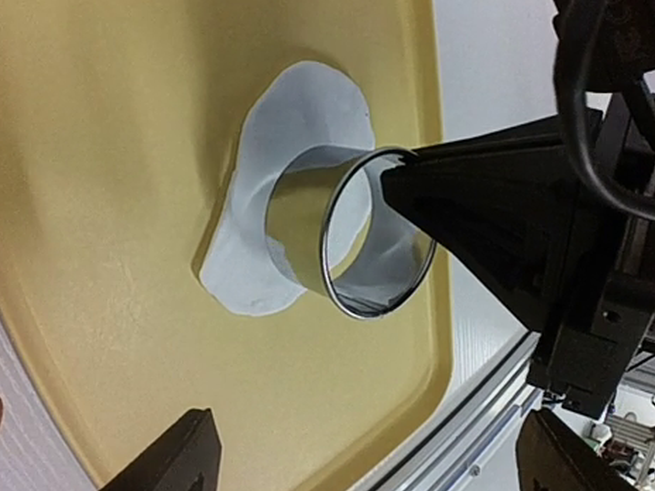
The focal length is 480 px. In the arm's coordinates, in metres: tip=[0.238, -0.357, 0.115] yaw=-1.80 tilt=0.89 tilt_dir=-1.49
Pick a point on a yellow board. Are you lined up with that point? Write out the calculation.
Yellow board: at (115, 24)
Going straight down, the gripper lands at: (153, 291)
Gap right in the picture ≈ -0.008 m
Gap up in the picture ≈ 0.096 m
Picture right, in the arm's axes = (cos(yaw), sin(yaw)) = (cos(-1.80), sin(-1.80)) = (-0.227, -0.974)
Picture up, in the arm's axes = (-sin(yaw), cos(yaw)) = (0.974, -0.227)
Move = gap right · picture right + gap up · picture up = -0.008 · (-0.227, -0.974) + 0.096 · (0.974, -0.227) = (0.095, -0.014) m
Target = tip + move = (0.238, -0.357) + (0.095, -0.014) = (0.333, -0.371) m
Length of the move = √(0.095² + (-0.014)²) = 0.096 m
Lined up (within 0.02 m)? 0.096 ≥ 0.02, so no
